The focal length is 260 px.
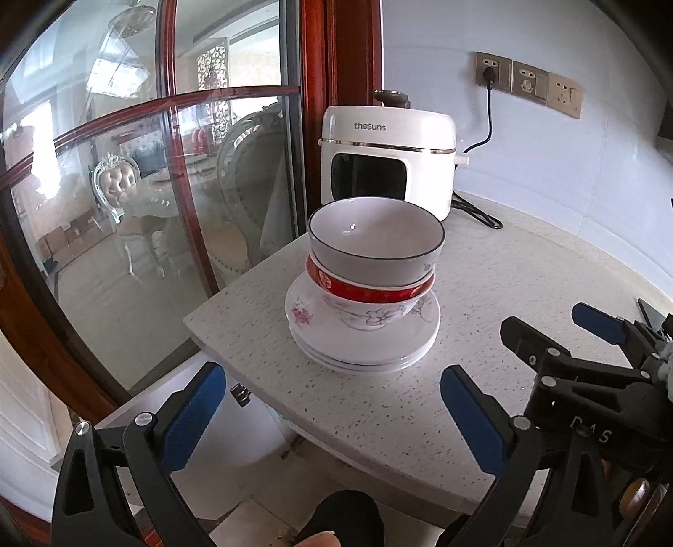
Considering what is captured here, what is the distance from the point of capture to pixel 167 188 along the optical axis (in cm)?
36.6

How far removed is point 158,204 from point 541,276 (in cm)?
69.9

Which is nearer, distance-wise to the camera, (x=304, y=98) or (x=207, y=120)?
(x=207, y=120)

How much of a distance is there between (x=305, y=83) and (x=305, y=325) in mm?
483

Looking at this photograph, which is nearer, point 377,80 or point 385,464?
point 385,464

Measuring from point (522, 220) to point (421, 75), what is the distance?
40.2cm

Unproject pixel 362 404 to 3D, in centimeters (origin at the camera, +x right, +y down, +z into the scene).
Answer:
(2.5, 9.9, 20.5)

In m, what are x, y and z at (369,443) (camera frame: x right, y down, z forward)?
(0.029, 0.122, 0.177)

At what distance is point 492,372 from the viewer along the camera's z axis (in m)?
0.221

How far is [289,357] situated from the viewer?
242mm

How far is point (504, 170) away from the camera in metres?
0.432

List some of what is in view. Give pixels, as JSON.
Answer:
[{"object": "grey-rimmed white bowl", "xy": [376, 246]}, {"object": "red-banded floral bowl", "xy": [371, 297]}]

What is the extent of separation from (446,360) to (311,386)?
0.446 ft

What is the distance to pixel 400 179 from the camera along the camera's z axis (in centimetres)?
31.6

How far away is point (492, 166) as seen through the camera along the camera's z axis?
1.459 feet

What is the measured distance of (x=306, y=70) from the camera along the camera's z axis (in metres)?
0.382

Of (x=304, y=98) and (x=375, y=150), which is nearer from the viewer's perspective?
(x=375, y=150)

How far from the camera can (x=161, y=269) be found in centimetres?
43.0
